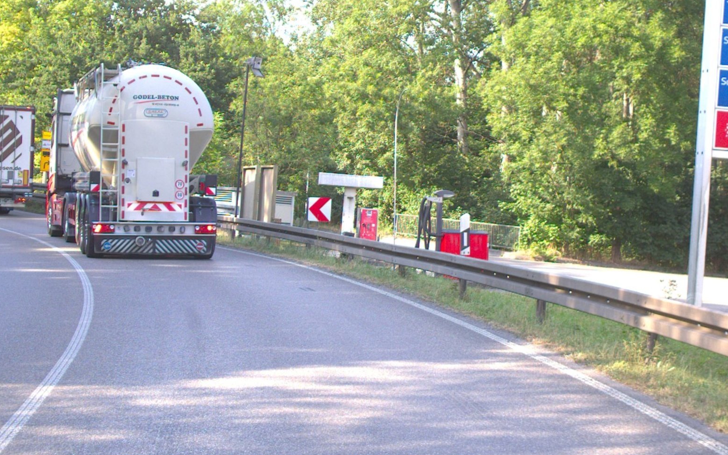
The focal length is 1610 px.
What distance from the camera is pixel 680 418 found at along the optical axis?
10.9m

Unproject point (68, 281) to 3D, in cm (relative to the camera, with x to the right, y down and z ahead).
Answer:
(-449, 82, 2443)

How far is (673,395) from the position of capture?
12.0 metres

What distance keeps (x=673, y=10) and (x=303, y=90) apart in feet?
46.4

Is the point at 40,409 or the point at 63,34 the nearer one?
the point at 40,409

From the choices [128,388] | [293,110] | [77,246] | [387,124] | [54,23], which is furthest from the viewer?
[54,23]

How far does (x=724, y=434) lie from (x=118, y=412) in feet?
13.2

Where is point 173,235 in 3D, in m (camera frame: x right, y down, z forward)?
(-3.64, 0.15, 30.72)

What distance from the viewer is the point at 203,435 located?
991 cm

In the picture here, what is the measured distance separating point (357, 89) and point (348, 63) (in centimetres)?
211

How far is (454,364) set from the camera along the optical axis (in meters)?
13.9

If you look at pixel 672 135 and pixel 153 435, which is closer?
pixel 153 435

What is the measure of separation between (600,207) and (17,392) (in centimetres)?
5048

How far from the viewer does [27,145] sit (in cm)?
5788

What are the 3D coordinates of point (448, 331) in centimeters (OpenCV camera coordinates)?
(90, 109, 1713)

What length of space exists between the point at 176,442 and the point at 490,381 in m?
3.76

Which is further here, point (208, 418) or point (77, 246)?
point (77, 246)

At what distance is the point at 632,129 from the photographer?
5898cm

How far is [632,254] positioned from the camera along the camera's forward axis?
208ft

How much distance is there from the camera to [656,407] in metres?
11.5

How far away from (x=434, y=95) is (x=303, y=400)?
192 ft

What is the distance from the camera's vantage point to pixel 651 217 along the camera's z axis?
205ft

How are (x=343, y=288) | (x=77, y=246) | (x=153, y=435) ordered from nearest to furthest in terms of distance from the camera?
(x=153, y=435), (x=343, y=288), (x=77, y=246)
